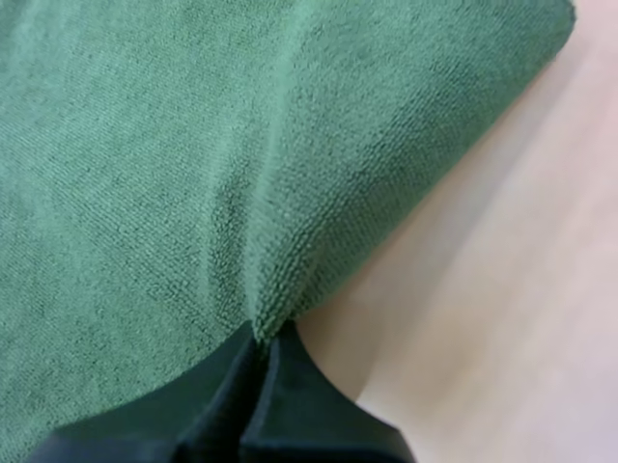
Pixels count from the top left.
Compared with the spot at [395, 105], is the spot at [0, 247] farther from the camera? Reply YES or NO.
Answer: YES
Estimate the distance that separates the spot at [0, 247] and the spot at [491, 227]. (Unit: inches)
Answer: 9.5 inches
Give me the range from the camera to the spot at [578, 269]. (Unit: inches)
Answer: 5.4 inches
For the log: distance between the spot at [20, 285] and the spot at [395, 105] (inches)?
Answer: 7.7 inches
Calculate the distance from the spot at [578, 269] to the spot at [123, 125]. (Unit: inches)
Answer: 8.5 inches
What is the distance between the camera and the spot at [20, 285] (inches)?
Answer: 7.3 inches
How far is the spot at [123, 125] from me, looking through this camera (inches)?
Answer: 7.6 inches
